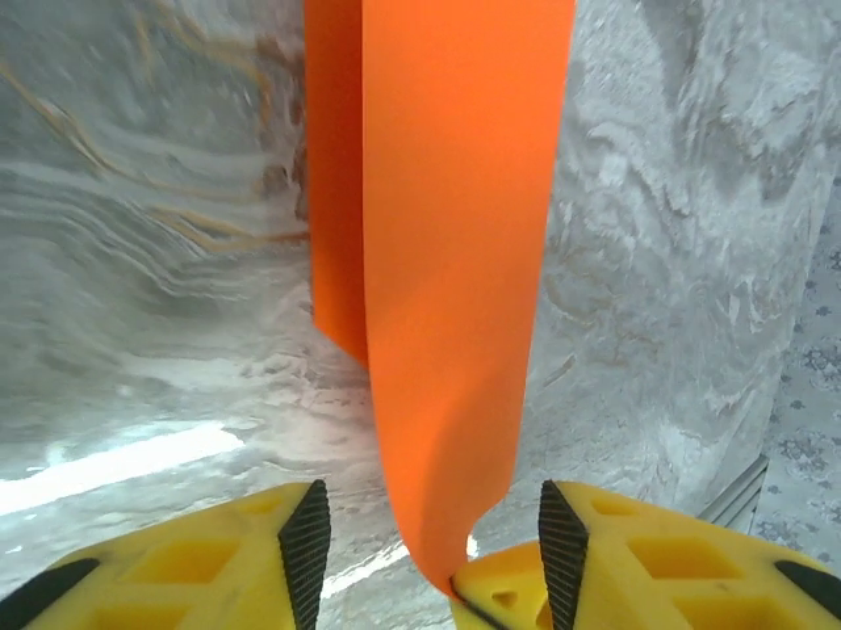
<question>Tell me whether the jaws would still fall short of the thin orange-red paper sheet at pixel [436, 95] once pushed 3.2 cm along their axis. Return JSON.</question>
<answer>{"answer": true}</answer>
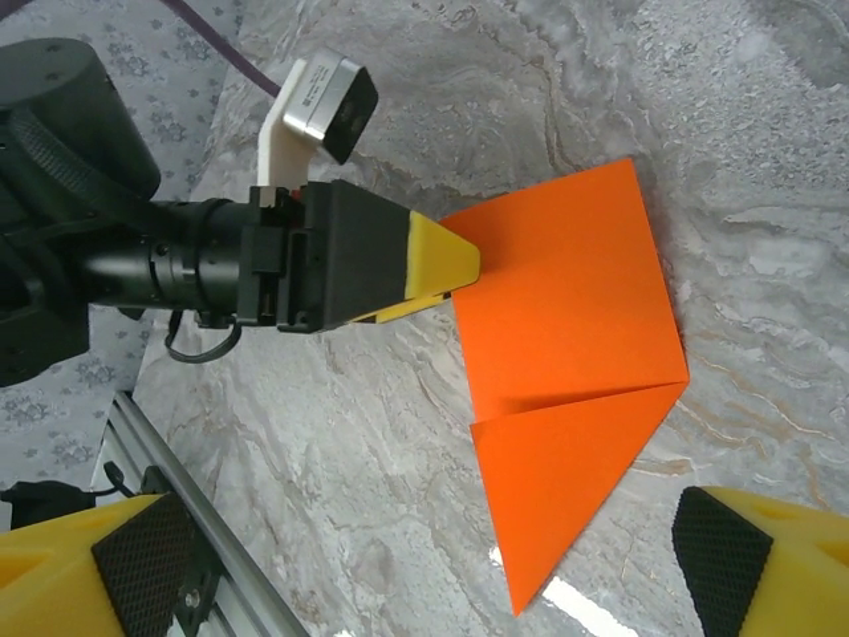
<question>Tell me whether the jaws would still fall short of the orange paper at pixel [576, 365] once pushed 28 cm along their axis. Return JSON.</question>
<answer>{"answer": false}</answer>
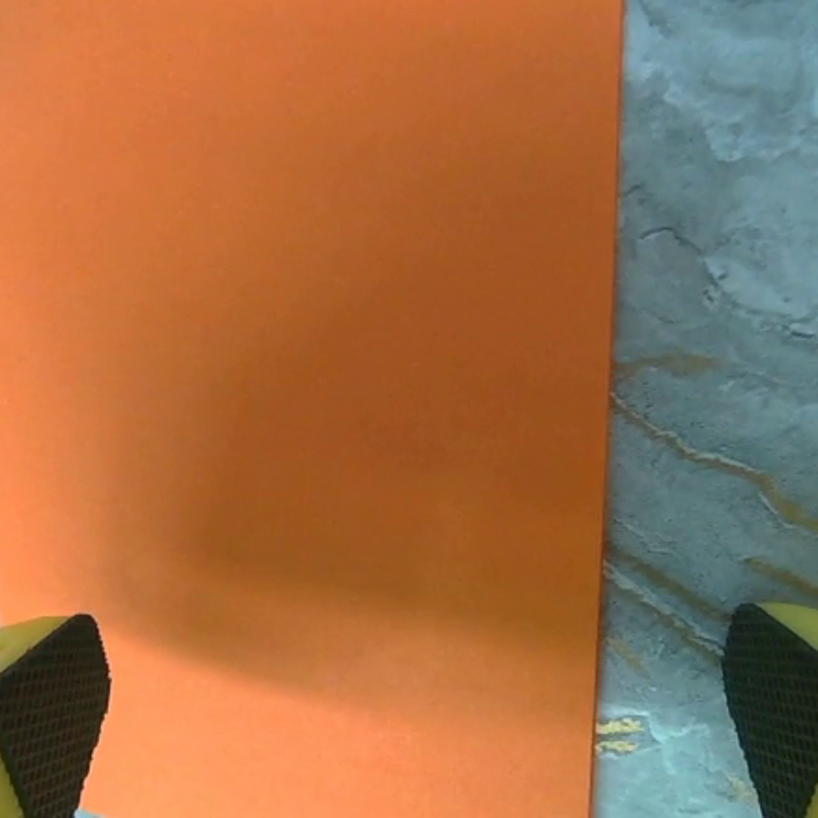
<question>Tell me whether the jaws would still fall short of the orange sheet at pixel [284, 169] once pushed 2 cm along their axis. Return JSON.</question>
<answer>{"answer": true}</answer>
